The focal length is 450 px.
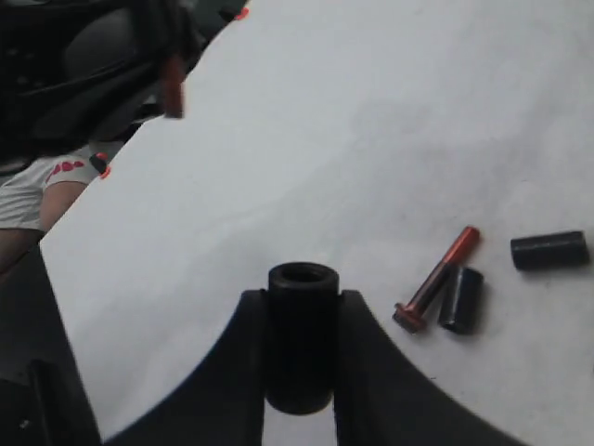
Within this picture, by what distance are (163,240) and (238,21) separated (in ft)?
1.197

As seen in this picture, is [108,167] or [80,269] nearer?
[80,269]

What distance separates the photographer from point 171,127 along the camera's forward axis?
595 mm

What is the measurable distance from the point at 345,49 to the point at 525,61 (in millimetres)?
188

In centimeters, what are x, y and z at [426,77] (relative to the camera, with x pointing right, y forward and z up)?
(10.2, 37.7, 10.5)

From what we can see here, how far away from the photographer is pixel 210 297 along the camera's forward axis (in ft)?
1.239

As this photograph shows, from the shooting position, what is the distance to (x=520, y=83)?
32.1 centimetres

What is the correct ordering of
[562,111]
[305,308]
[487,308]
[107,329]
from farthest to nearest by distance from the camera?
[107,329]
[562,111]
[487,308]
[305,308]

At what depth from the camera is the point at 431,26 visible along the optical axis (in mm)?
409

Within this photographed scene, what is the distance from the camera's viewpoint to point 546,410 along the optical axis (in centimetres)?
21.0

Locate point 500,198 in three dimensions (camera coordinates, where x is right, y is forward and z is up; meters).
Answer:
(0.122, 0.282, 0.004)

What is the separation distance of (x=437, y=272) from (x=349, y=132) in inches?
6.54

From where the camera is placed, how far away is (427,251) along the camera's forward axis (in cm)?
28.9

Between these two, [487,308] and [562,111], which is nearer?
[487,308]

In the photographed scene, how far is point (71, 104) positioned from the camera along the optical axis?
153mm

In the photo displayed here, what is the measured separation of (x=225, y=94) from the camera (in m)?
0.561

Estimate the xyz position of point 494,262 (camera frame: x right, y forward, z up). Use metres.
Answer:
(0.109, 0.262, -0.033)

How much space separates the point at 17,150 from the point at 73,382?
322mm

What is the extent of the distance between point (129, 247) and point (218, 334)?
0.638 feet

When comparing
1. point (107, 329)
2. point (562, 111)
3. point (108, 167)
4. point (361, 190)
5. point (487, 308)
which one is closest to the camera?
point (487, 308)

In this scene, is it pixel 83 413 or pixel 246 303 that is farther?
pixel 83 413

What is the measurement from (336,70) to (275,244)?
0.643ft

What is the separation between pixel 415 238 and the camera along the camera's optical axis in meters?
0.299
